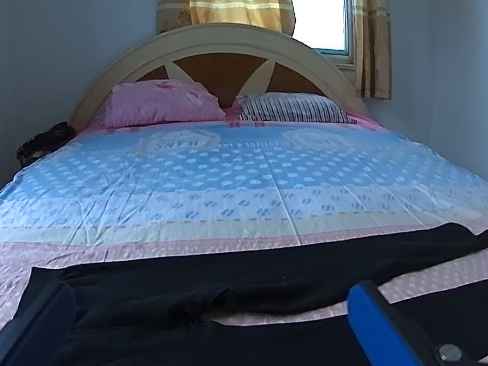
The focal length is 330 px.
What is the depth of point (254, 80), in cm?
192.4
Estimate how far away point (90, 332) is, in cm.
36.0
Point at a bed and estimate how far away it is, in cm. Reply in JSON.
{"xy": [219, 189], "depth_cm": 80.4}
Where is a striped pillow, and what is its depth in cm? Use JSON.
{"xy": [294, 107], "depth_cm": 168.7}
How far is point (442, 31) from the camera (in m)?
1.698
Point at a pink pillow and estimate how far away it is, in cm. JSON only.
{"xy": [160, 101], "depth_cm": 155.1}
